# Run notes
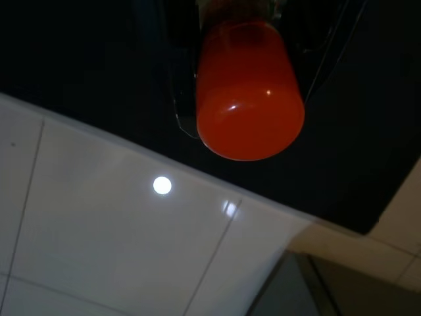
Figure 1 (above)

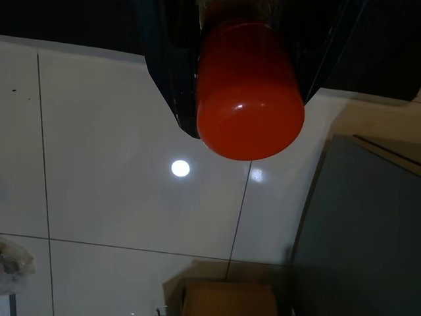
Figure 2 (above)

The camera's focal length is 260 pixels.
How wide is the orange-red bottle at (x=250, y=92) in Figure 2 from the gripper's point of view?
Approx. 0.026 metres.
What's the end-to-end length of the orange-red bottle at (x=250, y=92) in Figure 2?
Approx. 0.038 metres.
